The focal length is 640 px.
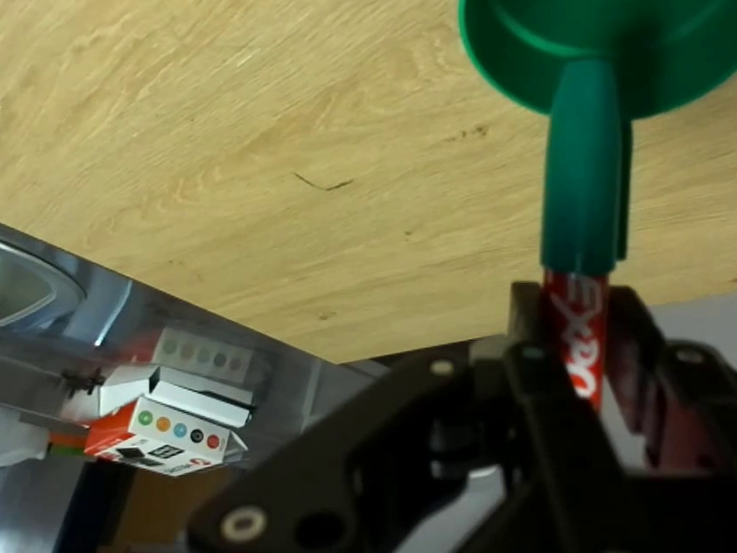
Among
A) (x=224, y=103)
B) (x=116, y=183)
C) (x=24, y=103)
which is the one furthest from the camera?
(x=116, y=183)

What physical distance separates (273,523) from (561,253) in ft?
0.306

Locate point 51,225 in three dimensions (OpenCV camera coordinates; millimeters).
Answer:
(-252, -41, 549)

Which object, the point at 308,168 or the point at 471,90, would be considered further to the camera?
the point at 308,168

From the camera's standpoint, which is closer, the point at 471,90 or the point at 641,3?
the point at 641,3

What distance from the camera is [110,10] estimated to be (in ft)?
1.054

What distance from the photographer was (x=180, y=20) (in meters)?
0.317

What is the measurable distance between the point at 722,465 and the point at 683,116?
0.259 metres

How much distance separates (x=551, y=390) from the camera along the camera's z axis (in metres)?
0.107

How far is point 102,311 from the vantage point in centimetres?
76.5

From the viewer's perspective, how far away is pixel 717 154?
0.318 metres

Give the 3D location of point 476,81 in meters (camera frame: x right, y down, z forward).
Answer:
(0.053, -0.095, 0.309)

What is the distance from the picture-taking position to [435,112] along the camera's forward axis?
1.098ft

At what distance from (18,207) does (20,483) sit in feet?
6.807

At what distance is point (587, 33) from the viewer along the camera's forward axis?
0.560 ft

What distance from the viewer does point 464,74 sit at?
0.307 meters

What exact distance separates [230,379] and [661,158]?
795 millimetres

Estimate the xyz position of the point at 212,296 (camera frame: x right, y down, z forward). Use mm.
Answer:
(-145, 19, 627)

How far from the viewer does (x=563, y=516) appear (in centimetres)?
7.4

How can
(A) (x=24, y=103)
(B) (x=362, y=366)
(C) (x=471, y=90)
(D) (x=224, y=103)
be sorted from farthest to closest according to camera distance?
(B) (x=362, y=366) → (A) (x=24, y=103) → (D) (x=224, y=103) → (C) (x=471, y=90)

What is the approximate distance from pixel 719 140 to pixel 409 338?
0.378 m

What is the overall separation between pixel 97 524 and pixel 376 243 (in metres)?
2.027

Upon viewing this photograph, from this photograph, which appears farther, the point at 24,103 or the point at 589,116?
the point at 24,103
